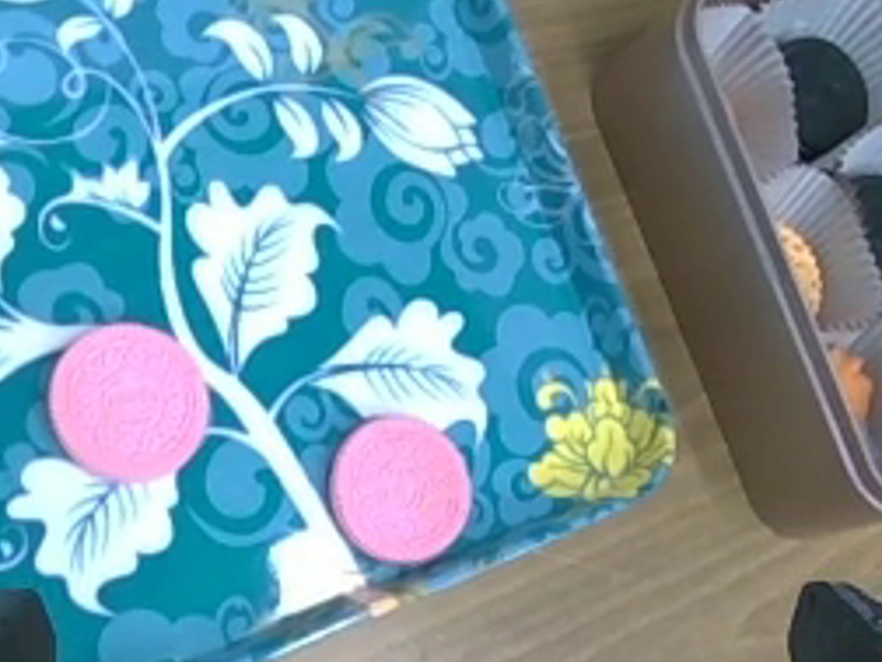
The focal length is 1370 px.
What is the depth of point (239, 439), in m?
0.393
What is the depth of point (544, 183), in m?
0.451
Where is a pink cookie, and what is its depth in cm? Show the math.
Location: (127, 397)
Opposite edges: (104, 331), (153, 478)
Span in the image = √((153 − 104)² + (478 − 331)²) = 155 px
Physical span ≈ 4.2 cm
Distance = focal length × physical span ÷ span in the image = 1370 × 4.2 ÷ 155 = 37.1 cm
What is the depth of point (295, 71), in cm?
42.5
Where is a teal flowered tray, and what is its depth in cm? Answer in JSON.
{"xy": [183, 19], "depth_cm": 41.2}
